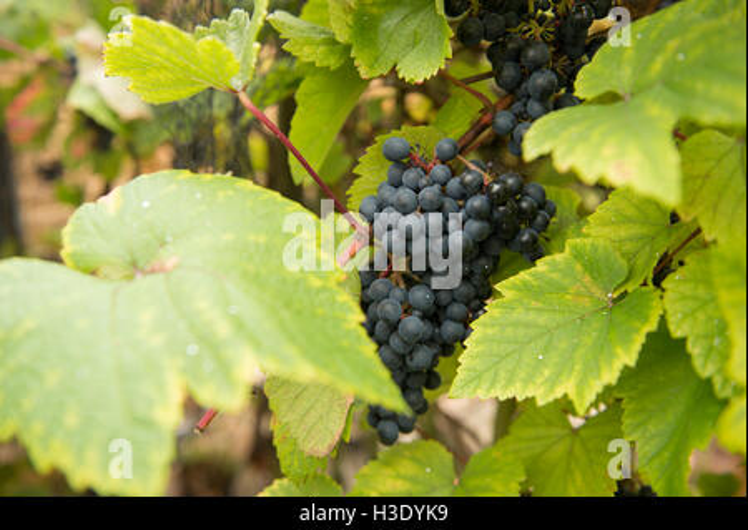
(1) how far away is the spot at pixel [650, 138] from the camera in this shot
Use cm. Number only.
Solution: 39.9
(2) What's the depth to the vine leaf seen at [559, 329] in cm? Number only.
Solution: 48.4
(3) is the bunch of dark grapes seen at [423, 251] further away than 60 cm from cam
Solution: nope
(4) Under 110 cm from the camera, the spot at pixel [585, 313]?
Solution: yep
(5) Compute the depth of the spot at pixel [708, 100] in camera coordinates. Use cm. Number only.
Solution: 40.4
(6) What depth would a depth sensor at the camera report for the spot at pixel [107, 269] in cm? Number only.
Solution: 46.8
